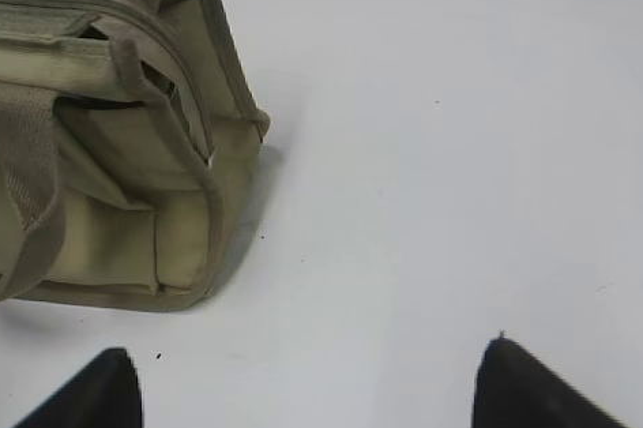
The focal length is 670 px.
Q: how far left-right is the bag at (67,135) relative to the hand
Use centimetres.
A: 10.5 centimetres to the left to line up with the bag at (67,135).
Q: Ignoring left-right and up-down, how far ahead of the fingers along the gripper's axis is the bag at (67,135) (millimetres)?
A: Around 204 millimetres to go.
